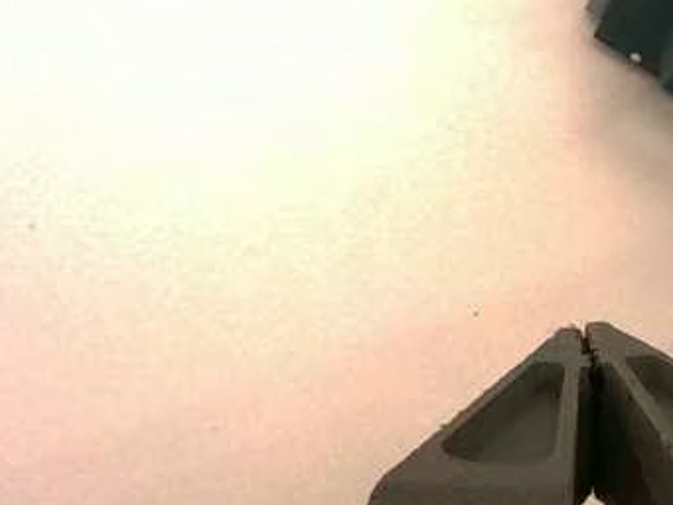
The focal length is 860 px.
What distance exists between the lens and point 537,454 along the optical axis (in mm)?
88

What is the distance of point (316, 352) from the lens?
39.7 cm

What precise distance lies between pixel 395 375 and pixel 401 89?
0.14 metres

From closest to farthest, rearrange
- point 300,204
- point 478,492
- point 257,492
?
point 478,492 → point 257,492 → point 300,204

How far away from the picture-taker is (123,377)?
15.67 inches

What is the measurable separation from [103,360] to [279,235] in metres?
0.09

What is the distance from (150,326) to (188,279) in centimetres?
2.6

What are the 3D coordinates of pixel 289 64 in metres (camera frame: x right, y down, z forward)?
(-0.021, -0.093, 0.430)

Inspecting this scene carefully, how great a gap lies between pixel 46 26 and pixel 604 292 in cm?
29.4

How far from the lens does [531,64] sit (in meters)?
0.43

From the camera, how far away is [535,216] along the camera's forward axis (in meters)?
0.41

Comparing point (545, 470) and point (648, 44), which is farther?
point (648, 44)

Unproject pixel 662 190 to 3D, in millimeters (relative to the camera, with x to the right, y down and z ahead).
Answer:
(164, -31, 408)

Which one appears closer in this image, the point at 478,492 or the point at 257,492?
the point at 478,492

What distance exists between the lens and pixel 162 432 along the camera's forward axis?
1.285 feet

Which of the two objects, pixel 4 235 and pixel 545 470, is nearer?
pixel 545 470

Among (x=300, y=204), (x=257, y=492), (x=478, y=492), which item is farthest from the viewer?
(x=300, y=204)

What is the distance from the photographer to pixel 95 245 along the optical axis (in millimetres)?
412

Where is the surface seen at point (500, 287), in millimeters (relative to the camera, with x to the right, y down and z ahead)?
(78, 16, 400)

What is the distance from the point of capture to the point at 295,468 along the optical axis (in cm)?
38.5

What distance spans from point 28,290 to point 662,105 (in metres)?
0.31

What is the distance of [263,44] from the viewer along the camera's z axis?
1.420 ft

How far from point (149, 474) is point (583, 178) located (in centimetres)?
23.7
